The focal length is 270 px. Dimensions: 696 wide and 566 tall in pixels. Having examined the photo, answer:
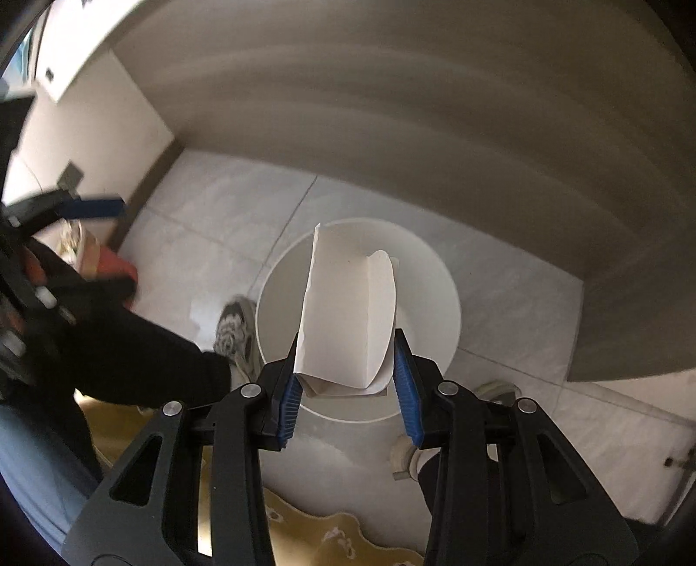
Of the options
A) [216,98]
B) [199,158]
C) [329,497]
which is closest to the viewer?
[329,497]

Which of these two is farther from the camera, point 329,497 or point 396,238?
point 329,497

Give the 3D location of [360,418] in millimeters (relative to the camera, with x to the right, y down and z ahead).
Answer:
(13, 169, 287)

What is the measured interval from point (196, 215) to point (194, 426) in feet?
2.767

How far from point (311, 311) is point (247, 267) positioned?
60.3 centimetres

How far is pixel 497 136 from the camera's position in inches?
12.64

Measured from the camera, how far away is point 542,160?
0.307 meters

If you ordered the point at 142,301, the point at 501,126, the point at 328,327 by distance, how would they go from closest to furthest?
the point at 328,327 → the point at 501,126 → the point at 142,301

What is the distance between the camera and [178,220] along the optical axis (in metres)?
0.748

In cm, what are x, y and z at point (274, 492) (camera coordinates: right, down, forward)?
(-17.6, 50.8, 46.1)

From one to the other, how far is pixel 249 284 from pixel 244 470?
635 millimetres

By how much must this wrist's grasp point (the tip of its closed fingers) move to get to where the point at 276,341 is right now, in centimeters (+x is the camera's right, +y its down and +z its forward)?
(-10.3, 5.5, 22.8)

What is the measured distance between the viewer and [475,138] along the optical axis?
13.86 inches

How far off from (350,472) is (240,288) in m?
0.509

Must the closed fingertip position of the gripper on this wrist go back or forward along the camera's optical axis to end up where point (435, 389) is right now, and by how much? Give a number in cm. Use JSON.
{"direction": "back", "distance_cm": 5.2}

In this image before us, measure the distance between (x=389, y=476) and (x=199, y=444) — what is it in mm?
562

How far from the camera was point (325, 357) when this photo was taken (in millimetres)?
95

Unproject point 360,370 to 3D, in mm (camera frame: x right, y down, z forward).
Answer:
(4, 36, 99)

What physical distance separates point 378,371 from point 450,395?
0.111 ft

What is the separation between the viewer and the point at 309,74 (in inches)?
14.47

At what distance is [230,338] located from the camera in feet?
1.694

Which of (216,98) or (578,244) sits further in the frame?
(216,98)

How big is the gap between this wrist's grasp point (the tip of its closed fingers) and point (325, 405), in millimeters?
230

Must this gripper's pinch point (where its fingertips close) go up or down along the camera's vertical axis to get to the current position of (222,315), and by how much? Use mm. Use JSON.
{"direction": "down", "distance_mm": 45}

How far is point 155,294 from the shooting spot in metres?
0.674

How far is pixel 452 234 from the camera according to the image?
2.005 feet

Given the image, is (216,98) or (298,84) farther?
(216,98)
